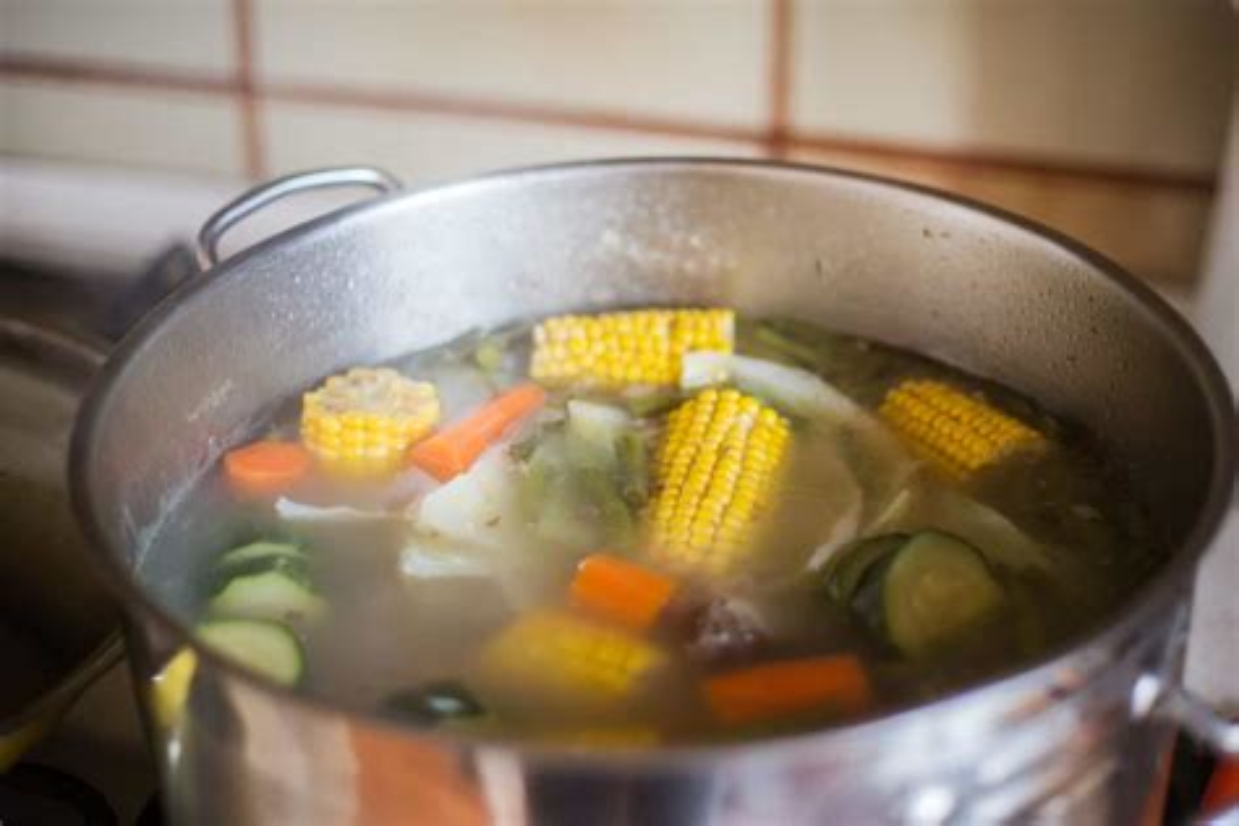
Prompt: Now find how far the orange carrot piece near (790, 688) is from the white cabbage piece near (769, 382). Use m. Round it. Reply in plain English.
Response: Best guess: 0.16 meters.

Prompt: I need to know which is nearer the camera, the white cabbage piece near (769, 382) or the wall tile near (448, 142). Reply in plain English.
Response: It's the white cabbage piece.

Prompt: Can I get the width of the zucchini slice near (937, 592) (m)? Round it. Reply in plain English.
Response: About 0.03 meters, judging by the image.

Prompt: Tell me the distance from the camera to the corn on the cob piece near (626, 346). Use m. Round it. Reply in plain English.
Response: 0.74 meters.

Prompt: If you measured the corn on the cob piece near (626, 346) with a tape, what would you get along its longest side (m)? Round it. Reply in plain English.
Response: Somewhere around 0.06 meters.

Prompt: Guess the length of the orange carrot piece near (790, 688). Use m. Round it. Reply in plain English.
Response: 0.04 meters or so.

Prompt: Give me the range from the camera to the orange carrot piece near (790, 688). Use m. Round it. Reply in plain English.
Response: Its depth is about 0.60 meters.

